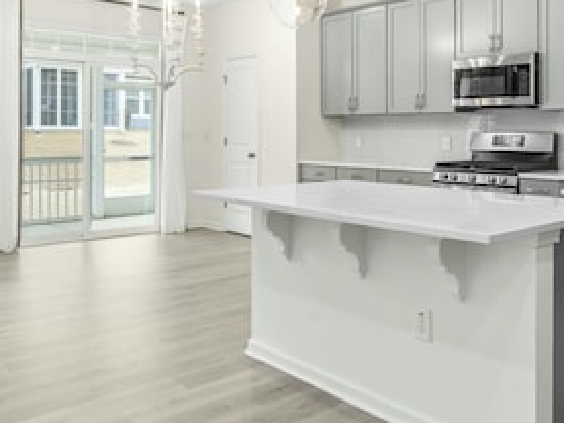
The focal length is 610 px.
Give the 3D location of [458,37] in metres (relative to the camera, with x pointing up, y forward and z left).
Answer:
(1.52, 5.08, -1.54)

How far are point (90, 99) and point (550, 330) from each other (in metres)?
5.85

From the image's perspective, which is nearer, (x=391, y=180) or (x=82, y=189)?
(x=391, y=180)

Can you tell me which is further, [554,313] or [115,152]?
[115,152]

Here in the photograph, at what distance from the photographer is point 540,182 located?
4272 millimetres

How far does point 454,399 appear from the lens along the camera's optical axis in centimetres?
245

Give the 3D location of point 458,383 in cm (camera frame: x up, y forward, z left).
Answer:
(-65, 243, -69)

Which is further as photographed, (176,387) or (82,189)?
(82,189)

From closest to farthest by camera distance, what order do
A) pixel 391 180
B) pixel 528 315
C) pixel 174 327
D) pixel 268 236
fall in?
pixel 528 315 → pixel 268 236 → pixel 174 327 → pixel 391 180

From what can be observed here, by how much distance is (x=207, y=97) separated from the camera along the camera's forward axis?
7.67 m

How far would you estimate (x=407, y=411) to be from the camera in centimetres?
262

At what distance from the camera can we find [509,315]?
2.22 metres

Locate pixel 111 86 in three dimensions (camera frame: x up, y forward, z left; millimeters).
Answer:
(1471, 7012, 1979)

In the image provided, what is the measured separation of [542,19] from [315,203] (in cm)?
294

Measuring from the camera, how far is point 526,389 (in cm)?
219

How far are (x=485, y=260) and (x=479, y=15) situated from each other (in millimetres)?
3323

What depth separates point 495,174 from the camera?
4.55 m

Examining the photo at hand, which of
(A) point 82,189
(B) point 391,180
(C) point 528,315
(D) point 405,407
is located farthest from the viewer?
(A) point 82,189

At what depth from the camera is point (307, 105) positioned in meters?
6.45

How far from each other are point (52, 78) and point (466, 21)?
444 centimetres

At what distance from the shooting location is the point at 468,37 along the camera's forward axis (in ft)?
16.4

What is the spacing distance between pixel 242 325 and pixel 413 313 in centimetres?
162

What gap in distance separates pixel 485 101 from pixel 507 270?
302cm
